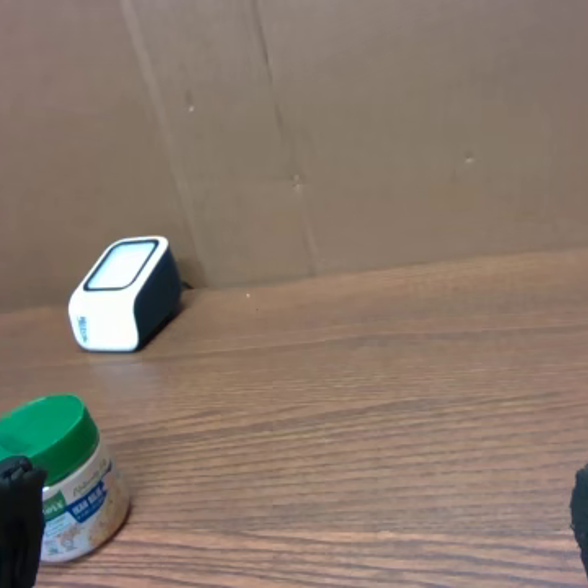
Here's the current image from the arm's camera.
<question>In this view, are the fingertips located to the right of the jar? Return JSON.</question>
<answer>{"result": true}</answer>
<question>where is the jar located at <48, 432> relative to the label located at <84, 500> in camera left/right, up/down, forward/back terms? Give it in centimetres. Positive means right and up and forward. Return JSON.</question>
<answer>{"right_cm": -1.9, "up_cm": 4.3, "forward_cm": -0.4}</answer>
